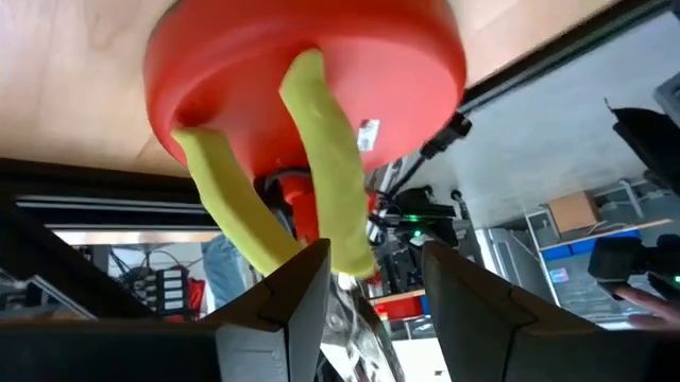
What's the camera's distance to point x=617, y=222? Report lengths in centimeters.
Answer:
About 412.4 centimeters.
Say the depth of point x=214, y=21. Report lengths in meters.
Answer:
Depth: 0.118 meters.
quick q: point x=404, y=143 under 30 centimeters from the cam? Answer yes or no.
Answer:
yes
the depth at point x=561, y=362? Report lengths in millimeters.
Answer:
48 millimeters, roughly.
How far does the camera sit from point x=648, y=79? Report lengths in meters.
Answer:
It's roughly 1.896 meters from the lens.
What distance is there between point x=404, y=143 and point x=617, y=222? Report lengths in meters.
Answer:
Approximately 5.127 meters.
